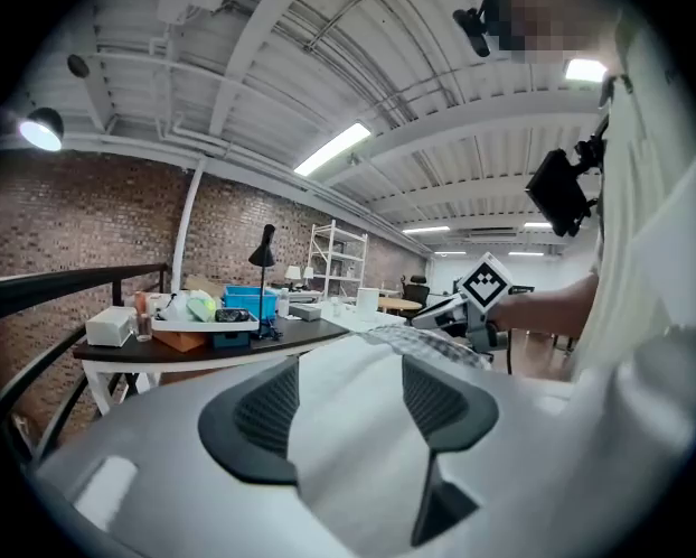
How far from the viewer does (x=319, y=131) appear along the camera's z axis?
6.059 ft

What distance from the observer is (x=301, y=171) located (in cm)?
197.4

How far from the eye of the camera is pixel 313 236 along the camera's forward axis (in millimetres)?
3157

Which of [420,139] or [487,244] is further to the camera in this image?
[487,244]

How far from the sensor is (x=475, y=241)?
14.191 feet

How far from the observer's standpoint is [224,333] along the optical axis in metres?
0.532

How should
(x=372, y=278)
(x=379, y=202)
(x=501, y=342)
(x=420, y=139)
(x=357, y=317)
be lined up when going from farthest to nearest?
(x=372, y=278)
(x=379, y=202)
(x=420, y=139)
(x=357, y=317)
(x=501, y=342)

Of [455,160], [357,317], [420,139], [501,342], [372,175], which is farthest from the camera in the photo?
[372,175]

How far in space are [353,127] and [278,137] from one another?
1477 millimetres

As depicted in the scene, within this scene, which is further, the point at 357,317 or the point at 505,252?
the point at 505,252

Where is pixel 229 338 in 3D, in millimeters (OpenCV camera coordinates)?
(-440, 225, 543)

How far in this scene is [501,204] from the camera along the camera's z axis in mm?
2779

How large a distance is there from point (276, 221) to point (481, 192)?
3625mm

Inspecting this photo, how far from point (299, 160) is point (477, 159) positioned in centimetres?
288.8

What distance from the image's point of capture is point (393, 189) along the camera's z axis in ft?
10.641

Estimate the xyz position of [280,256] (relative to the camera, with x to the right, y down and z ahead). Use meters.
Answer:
(-1.196, -0.403, 2.864)

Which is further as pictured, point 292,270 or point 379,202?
point 379,202

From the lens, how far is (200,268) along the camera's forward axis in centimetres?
199.4

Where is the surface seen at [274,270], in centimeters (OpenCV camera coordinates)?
(-127.0, -14.3, 280.6)

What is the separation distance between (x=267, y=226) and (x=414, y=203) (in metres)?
3.336

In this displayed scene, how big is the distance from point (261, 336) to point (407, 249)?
6039 mm

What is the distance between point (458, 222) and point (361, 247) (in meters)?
2.653

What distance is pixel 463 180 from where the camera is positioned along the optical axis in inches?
96.65
